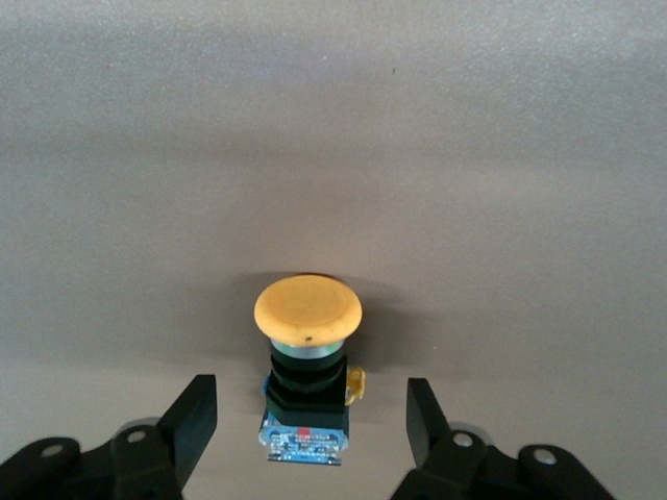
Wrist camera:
Do you know how wide the button is? Roughly 1.5 in.
Work out how far the button is from the camera's viewpoint. Roughly 5.6 in.
